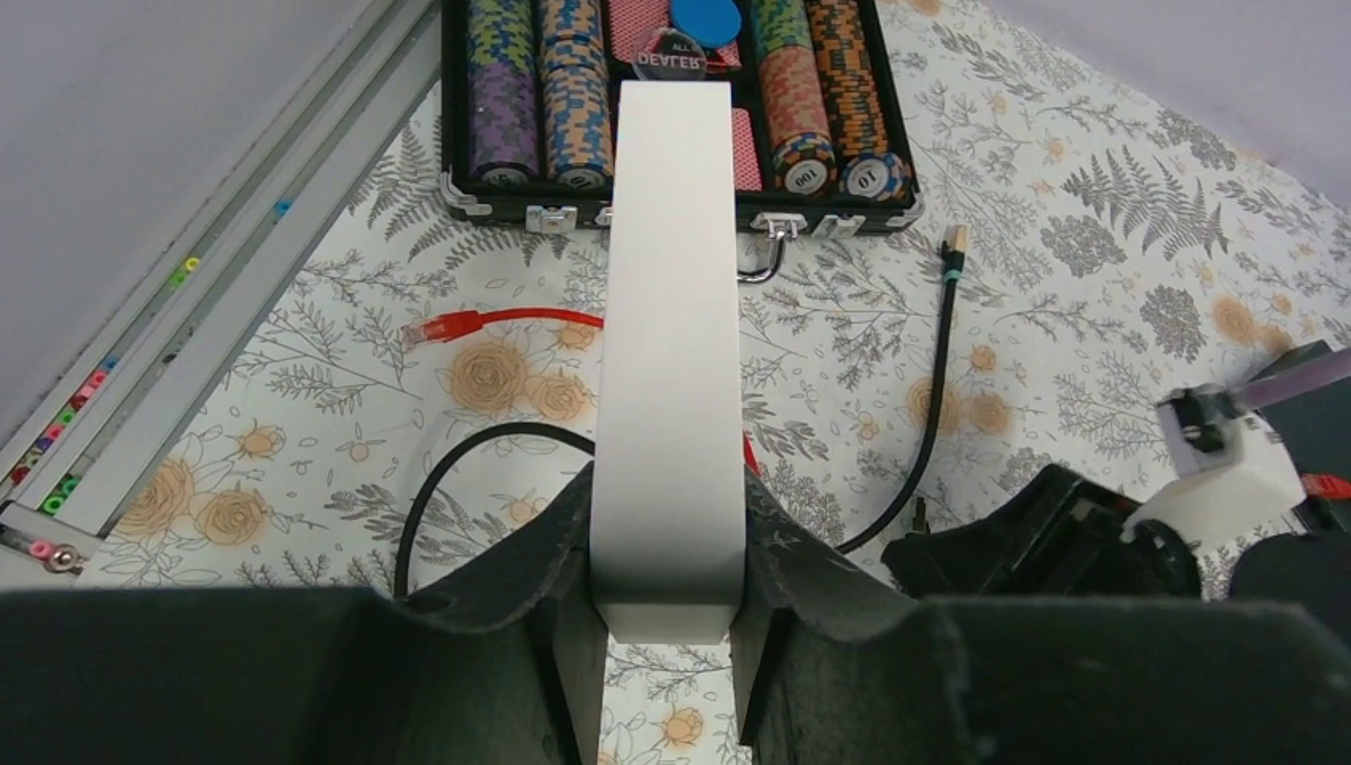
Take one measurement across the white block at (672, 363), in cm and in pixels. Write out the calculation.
Physical span ≈ 2.3 cm
Edge pixels: (601, 363), (740, 363)
Apparent span = 740 − 601 = 139 px
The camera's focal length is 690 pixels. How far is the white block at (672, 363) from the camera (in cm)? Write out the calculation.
Distance from the camera = focal length × physical span ÷ apparent span = 690 × 2.3 ÷ 139 = 11.4 cm
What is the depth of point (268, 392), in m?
0.355
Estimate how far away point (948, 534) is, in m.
0.344
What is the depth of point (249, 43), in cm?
38.3
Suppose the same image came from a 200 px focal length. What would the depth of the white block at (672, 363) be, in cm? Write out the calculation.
Distance from the camera = focal length × physical span ÷ apparent span = 200 × 2.3 ÷ 139 = 3.3 cm
